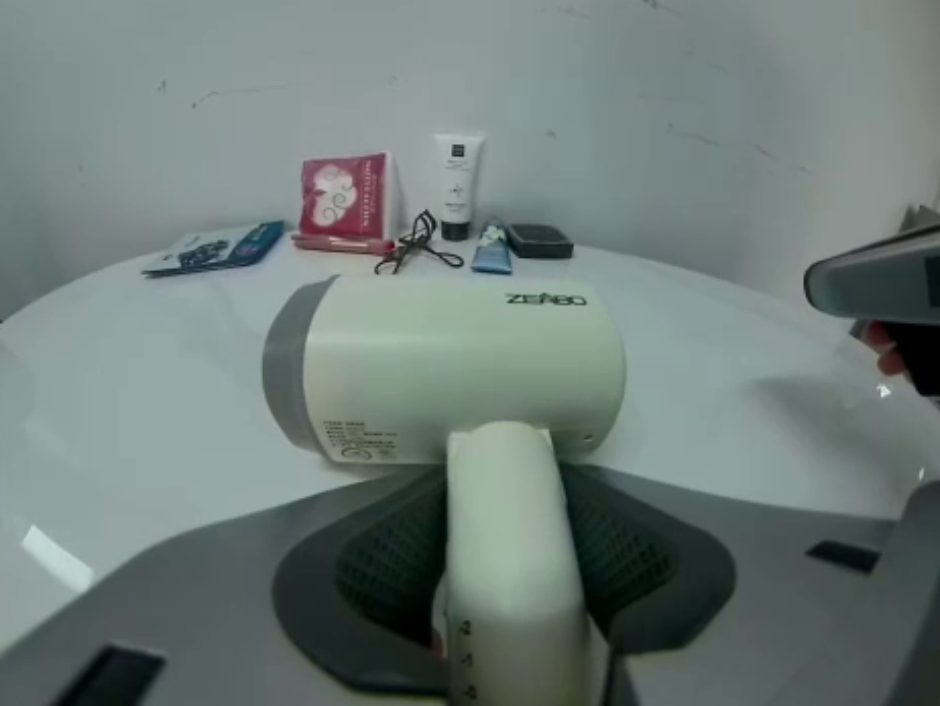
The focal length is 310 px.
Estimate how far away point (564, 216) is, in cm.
37.0
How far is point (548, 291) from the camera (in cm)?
10.9
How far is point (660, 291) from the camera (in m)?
0.292
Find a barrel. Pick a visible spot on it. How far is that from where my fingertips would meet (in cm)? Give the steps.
Where the fingertips would meet: at (518, 460), depth ≈ 11.0 cm
Barrel: at (456, 371), depth ≈ 9.4 cm
Forward = object depth − fingertip depth = 9.4 − 11.0 = -1.6 cm
Right of the fingertips ≈ -2.1 cm
Down from the fingertips ≈ -3.7 cm
Distance = √(forward² + right² + down²) = √((-1.6)² + (-2.1)² + (-3.7)²) = 4.5 cm
